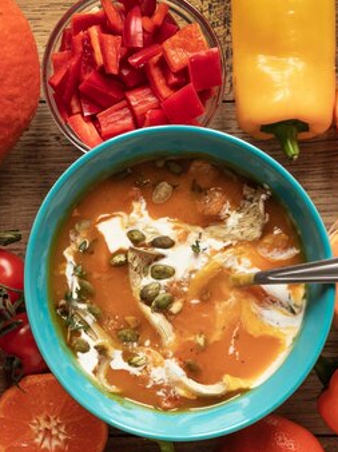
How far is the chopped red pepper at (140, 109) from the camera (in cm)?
62.7
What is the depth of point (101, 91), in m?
0.628
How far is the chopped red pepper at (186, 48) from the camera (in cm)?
62.5
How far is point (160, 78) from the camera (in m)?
0.625
